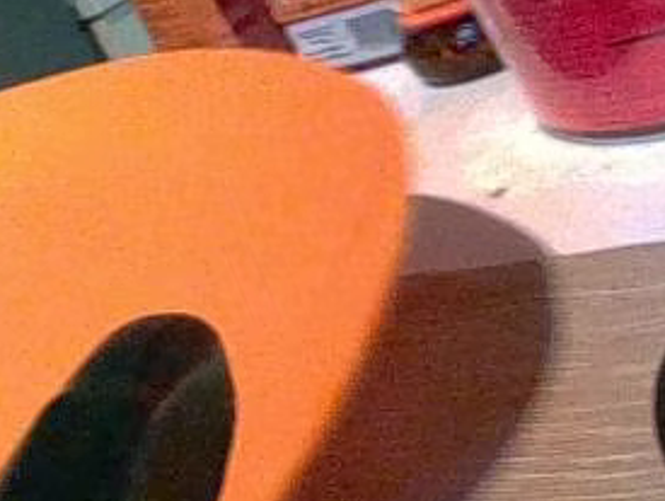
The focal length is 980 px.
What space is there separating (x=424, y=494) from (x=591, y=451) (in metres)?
0.027

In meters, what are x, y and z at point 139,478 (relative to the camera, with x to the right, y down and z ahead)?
(-0.014, 0.017, 0.071)

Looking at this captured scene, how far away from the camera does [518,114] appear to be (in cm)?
30.9

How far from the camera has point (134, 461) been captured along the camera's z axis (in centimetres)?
7.2

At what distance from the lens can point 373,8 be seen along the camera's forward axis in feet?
1.389

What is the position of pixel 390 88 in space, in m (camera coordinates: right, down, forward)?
(0.024, -0.067, 0.407)

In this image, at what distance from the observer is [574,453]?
0.484ft

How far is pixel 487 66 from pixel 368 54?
92 millimetres

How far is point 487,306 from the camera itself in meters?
0.199

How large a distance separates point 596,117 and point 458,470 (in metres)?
0.128

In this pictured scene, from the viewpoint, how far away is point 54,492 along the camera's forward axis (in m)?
0.069

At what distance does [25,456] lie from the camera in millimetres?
73

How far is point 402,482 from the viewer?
0.521 ft

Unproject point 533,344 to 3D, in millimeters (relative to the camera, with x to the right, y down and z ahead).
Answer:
(37, 18, 179)

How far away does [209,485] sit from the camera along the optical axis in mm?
98
